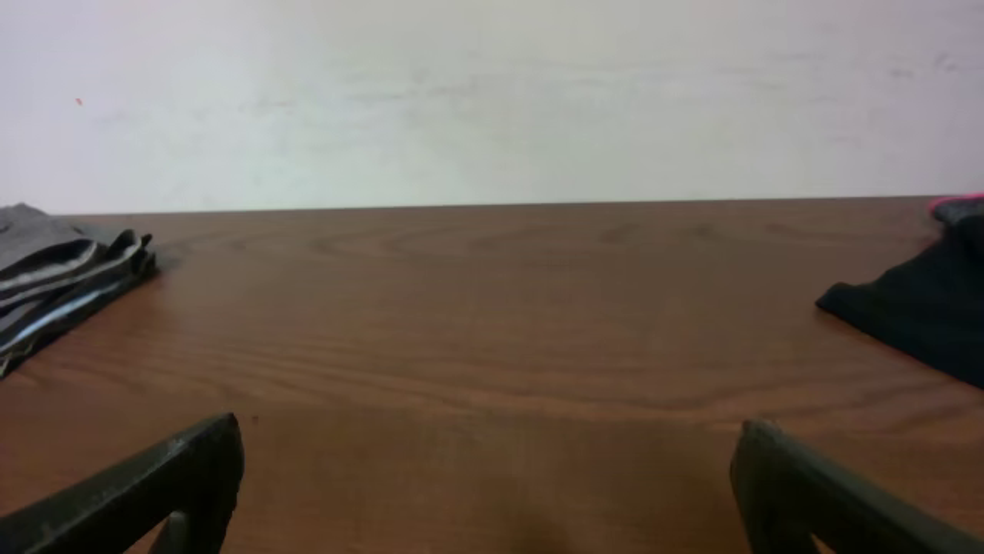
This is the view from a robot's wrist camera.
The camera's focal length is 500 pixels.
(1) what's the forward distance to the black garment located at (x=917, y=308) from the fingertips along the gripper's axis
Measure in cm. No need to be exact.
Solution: 25
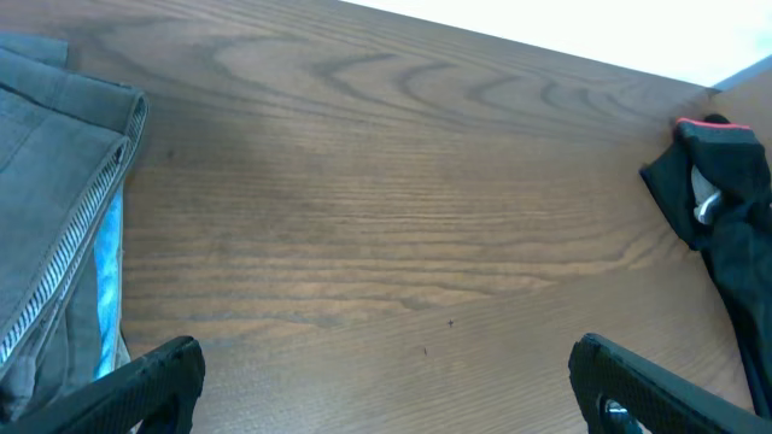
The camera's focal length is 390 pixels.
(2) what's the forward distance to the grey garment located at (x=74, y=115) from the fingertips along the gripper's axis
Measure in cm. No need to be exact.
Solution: 17
